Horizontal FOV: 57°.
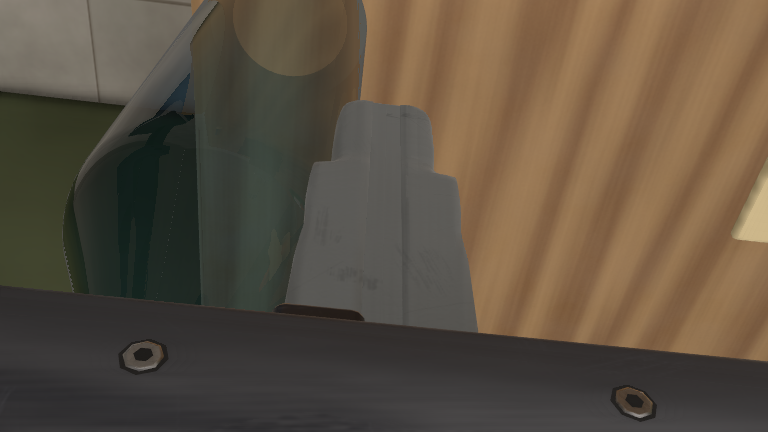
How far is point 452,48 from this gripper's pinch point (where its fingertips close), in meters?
0.318

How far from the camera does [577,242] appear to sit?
55.1 centimetres

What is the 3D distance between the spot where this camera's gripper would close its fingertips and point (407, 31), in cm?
31.3

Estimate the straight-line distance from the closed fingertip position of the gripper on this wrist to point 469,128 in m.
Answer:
0.342

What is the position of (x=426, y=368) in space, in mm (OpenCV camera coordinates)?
(4, 16, 74)

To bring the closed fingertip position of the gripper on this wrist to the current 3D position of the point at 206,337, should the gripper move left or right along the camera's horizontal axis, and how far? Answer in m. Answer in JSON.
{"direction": "left", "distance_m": 0.018}

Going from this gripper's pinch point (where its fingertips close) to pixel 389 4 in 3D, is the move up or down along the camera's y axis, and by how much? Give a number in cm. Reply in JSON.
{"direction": "up", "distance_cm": 11.8}

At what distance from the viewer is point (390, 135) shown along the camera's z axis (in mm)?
144

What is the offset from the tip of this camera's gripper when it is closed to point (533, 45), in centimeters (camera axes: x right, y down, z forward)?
(9.9, -9.5, 29.9)

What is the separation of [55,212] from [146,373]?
1025mm

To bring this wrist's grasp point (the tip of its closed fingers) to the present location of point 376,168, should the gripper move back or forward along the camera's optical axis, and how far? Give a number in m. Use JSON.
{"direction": "back", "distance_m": 0.030}

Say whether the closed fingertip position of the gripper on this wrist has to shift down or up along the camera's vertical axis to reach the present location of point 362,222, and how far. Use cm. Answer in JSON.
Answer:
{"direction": "down", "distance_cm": 1.8}

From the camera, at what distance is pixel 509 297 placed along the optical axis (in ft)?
1.914

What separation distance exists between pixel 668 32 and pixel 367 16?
195 millimetres

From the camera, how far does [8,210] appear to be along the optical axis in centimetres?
98.4

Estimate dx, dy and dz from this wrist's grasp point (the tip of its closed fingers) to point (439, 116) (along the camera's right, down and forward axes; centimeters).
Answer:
(3.9, -5.2, 32.9)

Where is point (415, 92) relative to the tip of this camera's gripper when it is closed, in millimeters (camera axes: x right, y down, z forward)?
(22, -67, 319)

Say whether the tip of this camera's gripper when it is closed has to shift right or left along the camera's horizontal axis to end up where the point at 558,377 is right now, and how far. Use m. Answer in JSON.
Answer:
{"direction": "right", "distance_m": 0.019}

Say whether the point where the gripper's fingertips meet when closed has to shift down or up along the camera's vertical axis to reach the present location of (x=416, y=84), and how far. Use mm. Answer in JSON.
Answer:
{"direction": "up", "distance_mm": 72}

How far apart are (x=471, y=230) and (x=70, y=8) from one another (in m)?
0.942
